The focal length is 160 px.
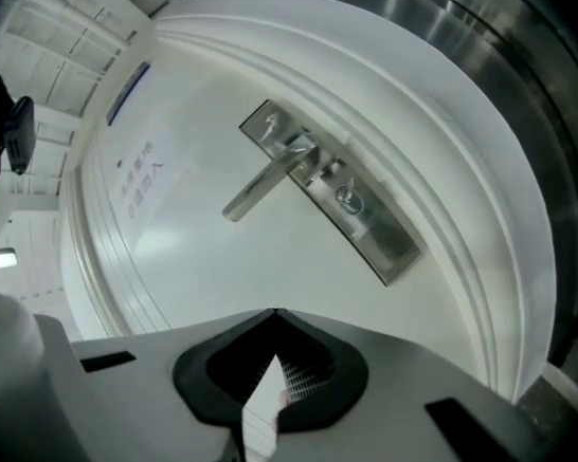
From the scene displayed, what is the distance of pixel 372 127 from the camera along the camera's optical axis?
167 mm

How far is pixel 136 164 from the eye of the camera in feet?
0.939

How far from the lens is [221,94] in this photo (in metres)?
0.233

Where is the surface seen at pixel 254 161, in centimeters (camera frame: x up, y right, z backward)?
(11.0, -5.3, -23.2)

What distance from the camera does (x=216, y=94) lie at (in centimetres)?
23.5

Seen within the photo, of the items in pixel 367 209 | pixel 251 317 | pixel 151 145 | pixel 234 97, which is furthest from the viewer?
pixel 151 145

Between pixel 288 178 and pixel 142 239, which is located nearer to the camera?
pixel 288 178

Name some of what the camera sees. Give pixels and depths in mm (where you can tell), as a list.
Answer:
- round keyhole cylinder [349, 204]: 205 mm
- lever handle [268, 179]

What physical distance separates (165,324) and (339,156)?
512 mm

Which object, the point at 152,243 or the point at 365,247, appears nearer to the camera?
the point at 365,247

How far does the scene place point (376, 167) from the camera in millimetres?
181

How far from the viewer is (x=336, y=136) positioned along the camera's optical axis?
0.196m

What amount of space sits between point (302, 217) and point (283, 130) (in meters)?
0.135

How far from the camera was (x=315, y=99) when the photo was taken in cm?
18.1

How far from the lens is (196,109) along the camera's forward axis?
24.6 cm

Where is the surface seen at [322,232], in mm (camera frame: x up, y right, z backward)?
(-1, 47, -221)

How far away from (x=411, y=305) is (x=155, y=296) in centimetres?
52.5

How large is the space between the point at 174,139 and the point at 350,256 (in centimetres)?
40.3
